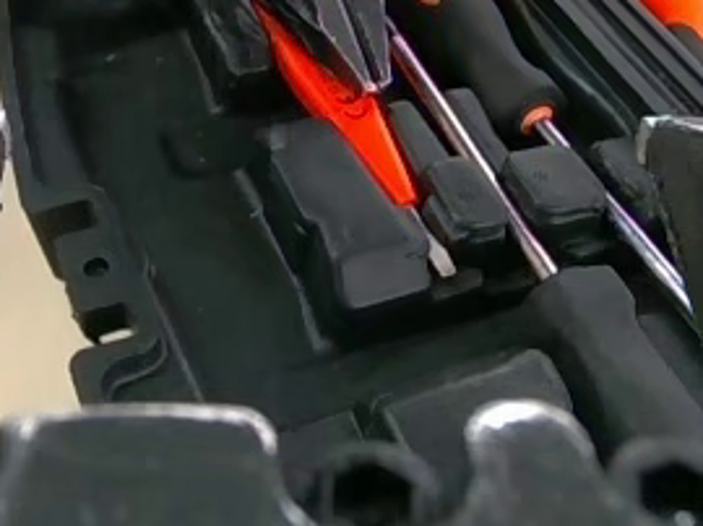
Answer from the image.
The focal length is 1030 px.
how far pixel (347, 428) from pixel (212, 230)
In meters, please. Use a full sentence.
=> A straight line from pixel (347, 428) to pixel (212, 230) would be 0.061 metres long.
Camera-wise, pixel (605, 233) or pixel (53, 438), which is closer? Use a full sentence.
=> Between pixel (605, 233) and pixel (53, 438), the lens is nearest to pixel (53, 438).
Which is further into the scene, pixel (384, 188) or pixel (347, 428)? Use a full sentence.
=> Between pixel (384, 188) and pixel (347, 428), the object deeper in the scene is pixel (384, 188).
What distance separates pixel (384, 188) from pixel (605, 233), in meters? Use a full sentence.
=> In the real scene, pixel (384, 188) and pixel (605, 233) are separated by 0.050 metres, point to point.
How far away from the viewer does pixel (428, 76) sit, in meters? Use a full sentence.
=> Pixel (428, 76) lies at roughly 0.252 metres from the camera.
